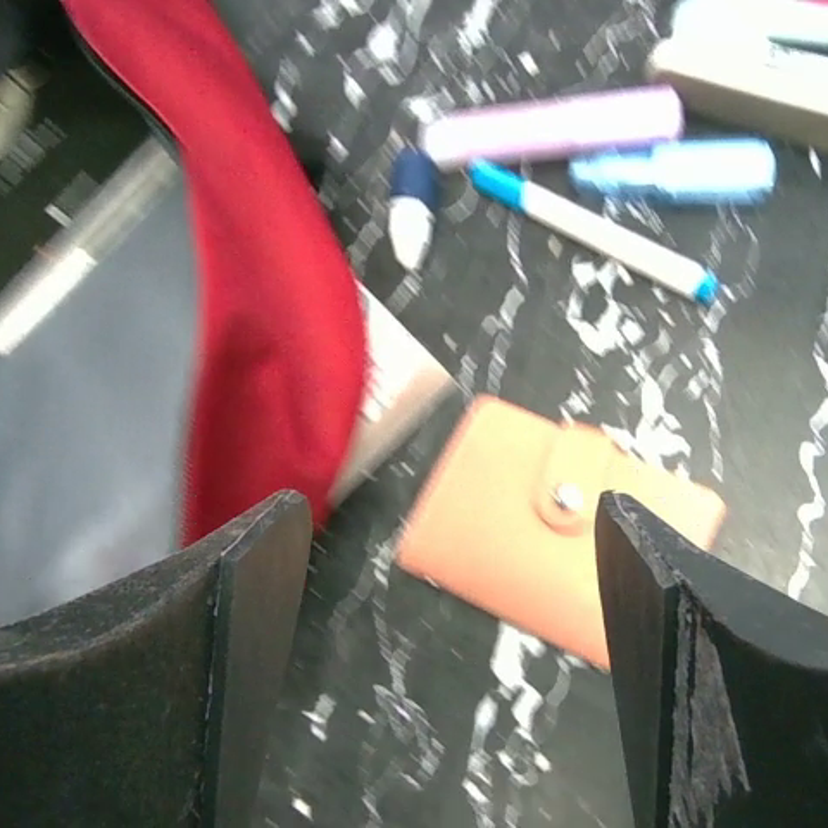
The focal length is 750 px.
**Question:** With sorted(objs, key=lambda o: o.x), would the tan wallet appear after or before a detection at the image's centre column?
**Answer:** after

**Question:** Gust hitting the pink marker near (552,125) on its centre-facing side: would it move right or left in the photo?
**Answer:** right

